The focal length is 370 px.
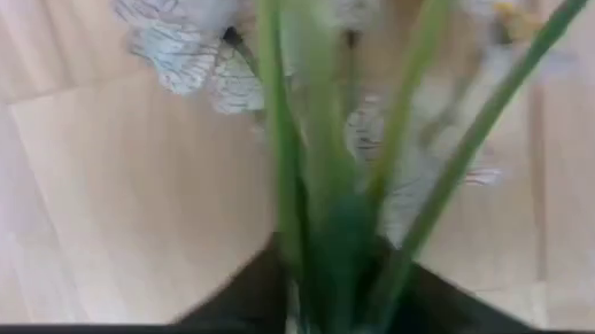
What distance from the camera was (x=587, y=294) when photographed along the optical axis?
9.2 centimetres

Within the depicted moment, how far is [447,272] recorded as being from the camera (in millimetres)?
90

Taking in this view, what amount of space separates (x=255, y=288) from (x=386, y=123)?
4.7 cm

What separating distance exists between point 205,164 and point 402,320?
53 mm

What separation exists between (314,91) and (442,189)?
37mm

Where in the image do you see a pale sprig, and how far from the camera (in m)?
(325, 193), 0.087 m

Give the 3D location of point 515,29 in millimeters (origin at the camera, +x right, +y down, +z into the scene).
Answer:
(45, -28, 78)

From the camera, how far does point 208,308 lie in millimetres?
61

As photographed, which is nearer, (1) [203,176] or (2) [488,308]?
(2) [488,308]

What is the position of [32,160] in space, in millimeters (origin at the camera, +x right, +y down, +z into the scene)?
(-63, -2, 87)

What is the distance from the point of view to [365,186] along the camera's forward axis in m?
0.09

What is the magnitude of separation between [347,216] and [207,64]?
4.6 centimetres

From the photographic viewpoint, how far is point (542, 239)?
0.09m

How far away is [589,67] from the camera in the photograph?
0.08 m

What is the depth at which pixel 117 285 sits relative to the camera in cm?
9.4

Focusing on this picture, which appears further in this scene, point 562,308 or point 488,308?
point 562,308

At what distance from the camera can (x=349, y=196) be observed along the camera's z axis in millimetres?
88
